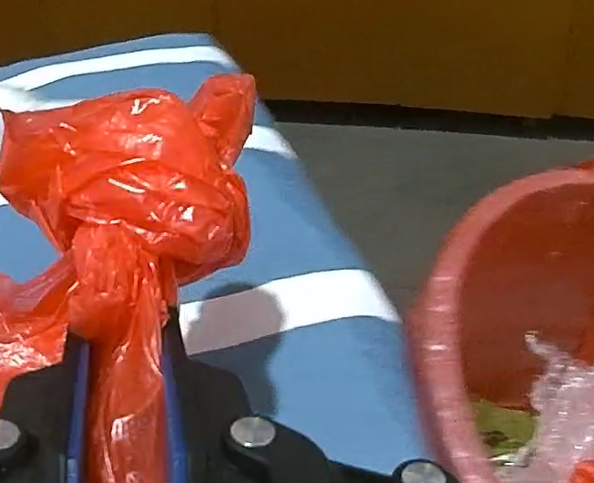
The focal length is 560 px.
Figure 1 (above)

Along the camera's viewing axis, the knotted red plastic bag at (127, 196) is 12 centimeters out.
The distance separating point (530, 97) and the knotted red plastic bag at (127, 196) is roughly 121 centimeters.
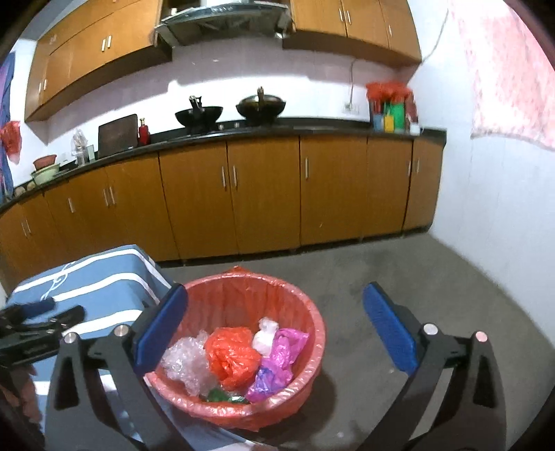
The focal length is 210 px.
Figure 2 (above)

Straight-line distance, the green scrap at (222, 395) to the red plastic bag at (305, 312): 21 centimeters.
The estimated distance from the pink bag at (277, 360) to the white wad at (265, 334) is 8 centimeters.
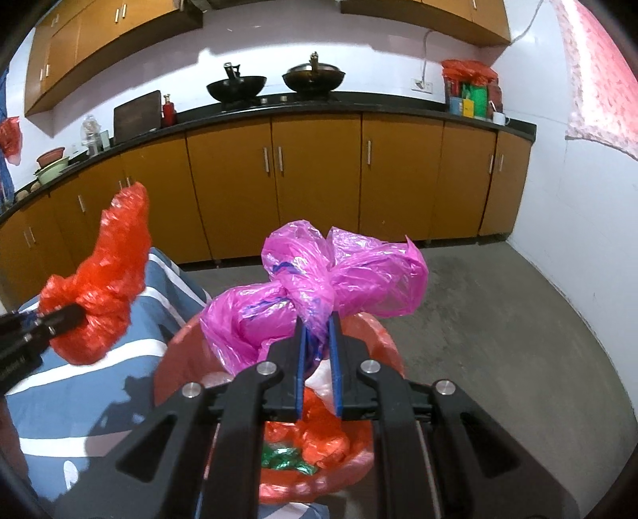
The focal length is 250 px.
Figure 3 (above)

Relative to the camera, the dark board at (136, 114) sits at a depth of 108 centimeters.
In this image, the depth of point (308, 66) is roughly 91 centimeters.
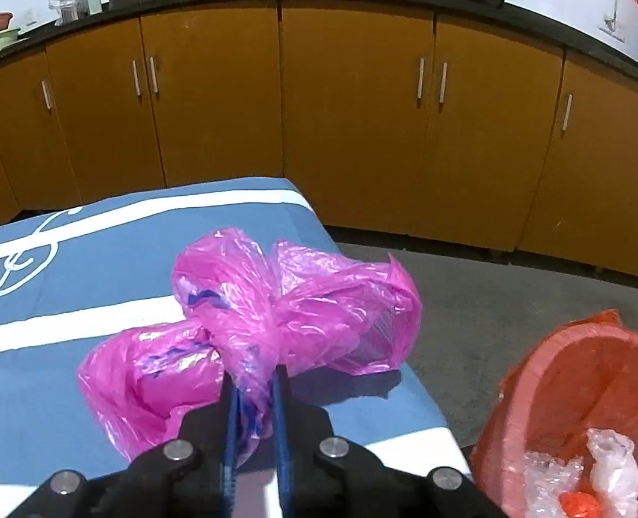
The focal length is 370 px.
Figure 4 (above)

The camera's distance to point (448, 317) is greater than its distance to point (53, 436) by 81 centimeters.
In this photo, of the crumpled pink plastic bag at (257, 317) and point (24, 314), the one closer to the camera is the crumpled pink plastic bag at (257, 317).
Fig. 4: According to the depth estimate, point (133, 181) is 108 centimeters from the camera.
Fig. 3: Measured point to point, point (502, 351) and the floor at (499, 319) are 18 centimeters apart.
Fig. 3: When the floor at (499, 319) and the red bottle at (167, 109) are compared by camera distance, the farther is the red bottle.
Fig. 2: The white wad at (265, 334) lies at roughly 35 centimeters from the camera.
